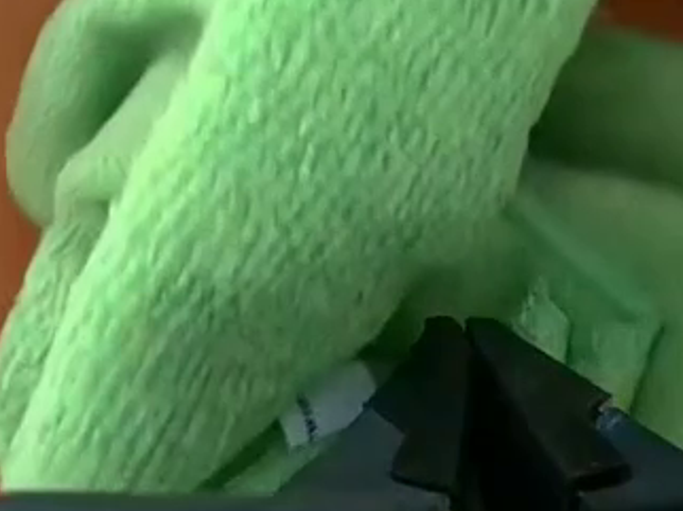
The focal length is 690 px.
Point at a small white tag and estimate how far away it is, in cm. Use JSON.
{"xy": [329, 406], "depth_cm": 9.0}
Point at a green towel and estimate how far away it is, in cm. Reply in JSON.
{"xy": [310, 51], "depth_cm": 7.9}
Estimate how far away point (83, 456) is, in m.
0.078
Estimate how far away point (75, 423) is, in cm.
7.8
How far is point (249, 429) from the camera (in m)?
0.087
